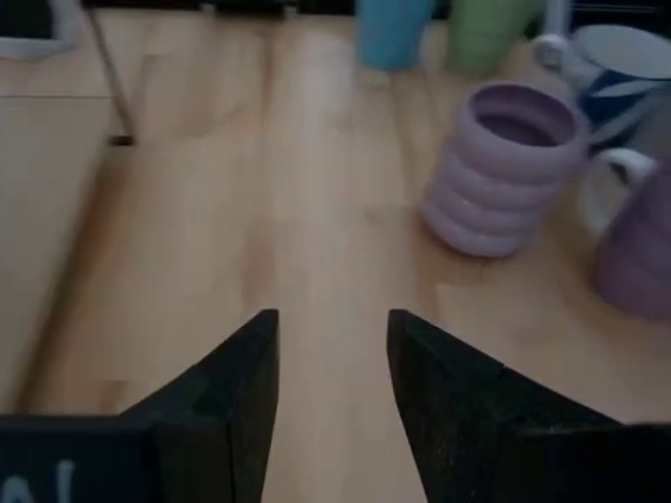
If you nudge a selection box from the handle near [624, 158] to the ribbed purple mug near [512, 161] on this image using arrow keys, do you press right or left?
Left.
In which direction, left or right, would the ribbed purple mug travel across the frame if it were taken away from the middle?
Right.
Which side edge, left or right, could the handle reach only after the longer sideways trip?
Left.
